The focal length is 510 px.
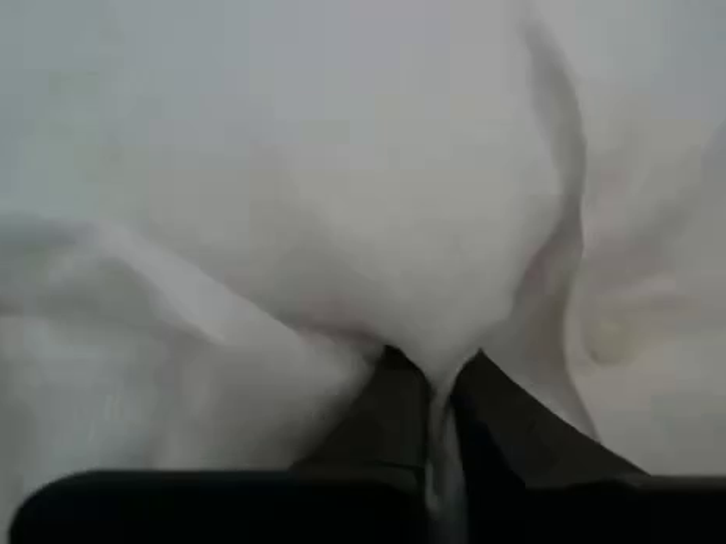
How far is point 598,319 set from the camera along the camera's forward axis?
0.453ft

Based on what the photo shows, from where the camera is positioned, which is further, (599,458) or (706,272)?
(706,272)

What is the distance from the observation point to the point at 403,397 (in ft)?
0.255

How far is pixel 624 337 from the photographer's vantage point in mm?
139

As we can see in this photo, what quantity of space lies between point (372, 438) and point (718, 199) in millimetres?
135

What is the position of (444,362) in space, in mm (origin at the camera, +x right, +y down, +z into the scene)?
(15, 17, 95)

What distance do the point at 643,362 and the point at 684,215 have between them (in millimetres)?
44

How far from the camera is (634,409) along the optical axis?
13.2 cm

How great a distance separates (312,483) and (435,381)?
0.230 feet

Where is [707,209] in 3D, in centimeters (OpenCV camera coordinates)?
(9.9, -1.8, 14.3)

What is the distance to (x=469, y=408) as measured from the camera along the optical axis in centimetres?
7.7

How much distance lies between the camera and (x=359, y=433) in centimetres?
6.6

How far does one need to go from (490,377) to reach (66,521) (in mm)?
65

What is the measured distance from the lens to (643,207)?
139 millimetres

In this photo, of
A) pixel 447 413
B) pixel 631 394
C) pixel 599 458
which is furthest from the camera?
pixel 631 394

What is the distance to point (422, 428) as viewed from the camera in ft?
0.234

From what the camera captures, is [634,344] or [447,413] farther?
[634,344]
